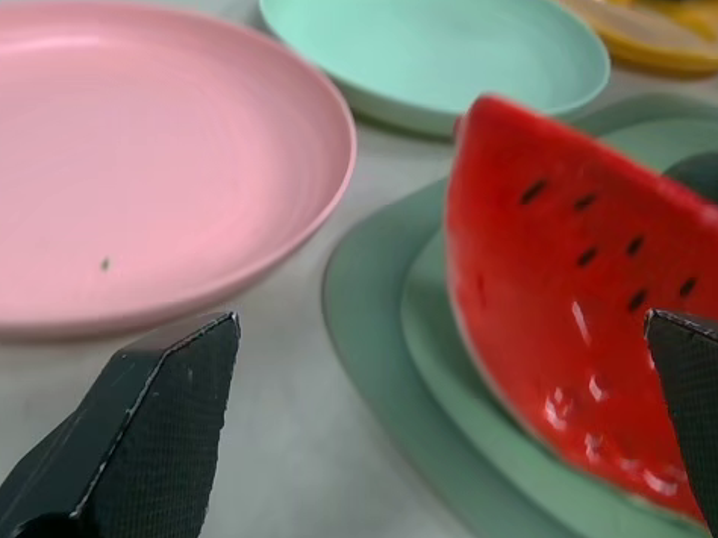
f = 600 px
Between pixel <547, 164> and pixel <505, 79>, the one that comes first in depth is pixel <547, 164>.
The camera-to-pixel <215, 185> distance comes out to 23.9 centimetres.
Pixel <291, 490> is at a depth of 16.2 centimetres.
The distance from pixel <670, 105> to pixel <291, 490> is 31.5 centimetres.
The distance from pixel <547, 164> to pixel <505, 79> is 19.7 centimetres.
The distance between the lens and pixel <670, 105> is 34.4 centimetres.
